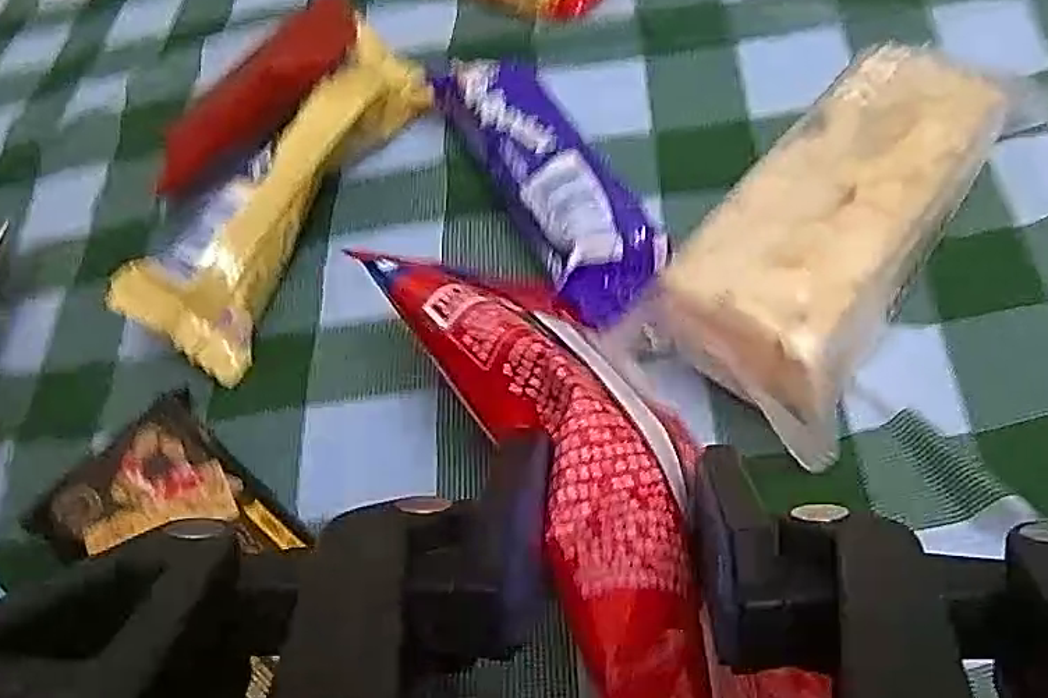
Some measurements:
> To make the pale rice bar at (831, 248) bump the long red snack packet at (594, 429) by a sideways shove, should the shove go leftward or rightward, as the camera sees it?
leftward
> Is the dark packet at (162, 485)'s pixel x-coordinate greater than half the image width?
no
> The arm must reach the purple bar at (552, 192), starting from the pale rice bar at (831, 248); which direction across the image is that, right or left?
left
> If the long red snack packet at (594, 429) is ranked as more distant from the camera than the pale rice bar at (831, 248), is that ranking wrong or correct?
wrong
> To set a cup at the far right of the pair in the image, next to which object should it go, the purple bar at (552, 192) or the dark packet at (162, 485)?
the purple bar
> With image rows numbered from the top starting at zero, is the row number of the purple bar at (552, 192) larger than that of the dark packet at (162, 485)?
no
